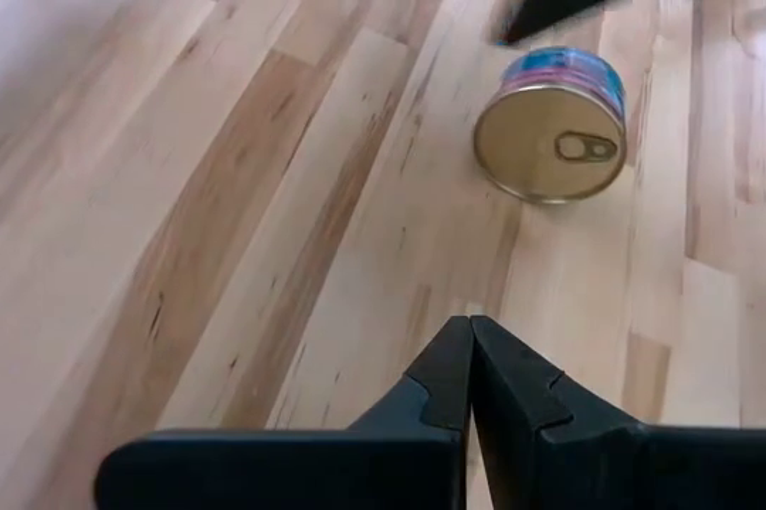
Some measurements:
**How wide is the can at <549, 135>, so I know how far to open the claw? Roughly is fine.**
About 8 cm.

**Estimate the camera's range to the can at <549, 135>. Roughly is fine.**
About 26 cm.

